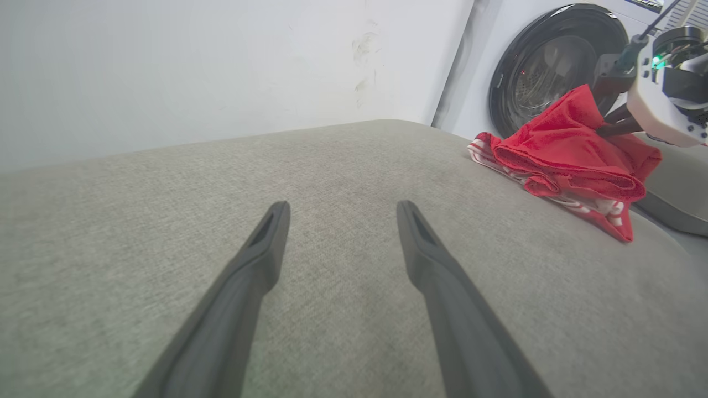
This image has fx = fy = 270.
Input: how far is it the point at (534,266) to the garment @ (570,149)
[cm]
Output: 18.4 cm
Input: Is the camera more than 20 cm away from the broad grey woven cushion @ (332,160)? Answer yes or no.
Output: yes
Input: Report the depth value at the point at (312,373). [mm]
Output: 101 mm
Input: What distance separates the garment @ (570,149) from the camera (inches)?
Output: 11.6 in
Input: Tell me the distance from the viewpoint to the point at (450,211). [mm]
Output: 230 mm
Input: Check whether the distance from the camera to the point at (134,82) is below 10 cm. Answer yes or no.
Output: no
